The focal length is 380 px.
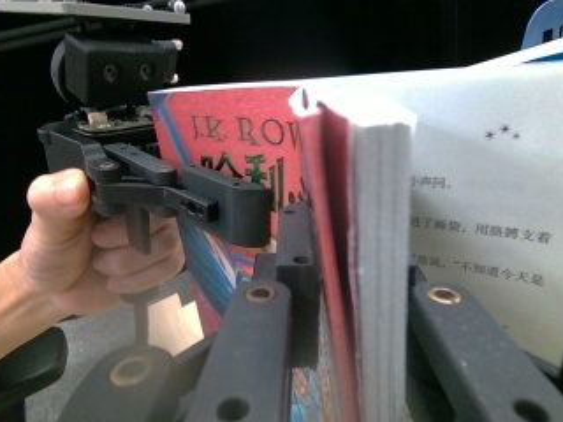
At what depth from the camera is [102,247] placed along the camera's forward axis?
216 mm

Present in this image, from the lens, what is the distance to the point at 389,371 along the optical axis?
0.066 m

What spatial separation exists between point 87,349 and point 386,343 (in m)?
1.765

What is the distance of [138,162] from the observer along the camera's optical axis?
16.1cm

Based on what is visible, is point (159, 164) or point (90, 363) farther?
point (90, 363)

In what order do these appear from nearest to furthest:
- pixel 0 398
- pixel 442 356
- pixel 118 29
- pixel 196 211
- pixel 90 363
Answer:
1. pixel 442 356
2. pixel 196 211
3. pixel 118 29
4. pixel 0 398
5. pixel 90 363

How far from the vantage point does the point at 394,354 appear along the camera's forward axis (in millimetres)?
64

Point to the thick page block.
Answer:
(354, 176)

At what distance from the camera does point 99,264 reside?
8.70 inches

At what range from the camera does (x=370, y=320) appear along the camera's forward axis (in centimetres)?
6.1

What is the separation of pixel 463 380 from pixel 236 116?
113mm

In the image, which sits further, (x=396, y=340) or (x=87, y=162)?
(x=87, y=162)

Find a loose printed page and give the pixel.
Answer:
(519,176)

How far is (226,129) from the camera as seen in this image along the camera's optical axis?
0.146 m

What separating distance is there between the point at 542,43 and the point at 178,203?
0.339 meters

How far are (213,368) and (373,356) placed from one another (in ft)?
0.089

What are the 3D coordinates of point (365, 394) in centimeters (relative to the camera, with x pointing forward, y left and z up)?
(6.8, -1.5, -3.3)

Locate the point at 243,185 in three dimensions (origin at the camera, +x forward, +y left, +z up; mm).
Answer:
(135, 13, 9)

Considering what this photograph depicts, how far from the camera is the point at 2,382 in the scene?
36.5 cm
